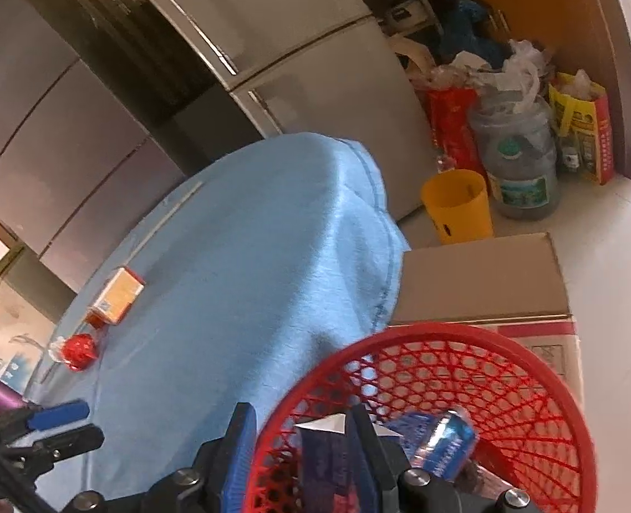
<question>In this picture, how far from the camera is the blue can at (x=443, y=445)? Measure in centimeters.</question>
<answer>About 23.2 cm</answer>
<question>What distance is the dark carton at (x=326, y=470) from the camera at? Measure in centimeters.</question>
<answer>About 20.7 cm</answer>
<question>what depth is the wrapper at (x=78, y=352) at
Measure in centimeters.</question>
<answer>About 38.7 cm</answer>
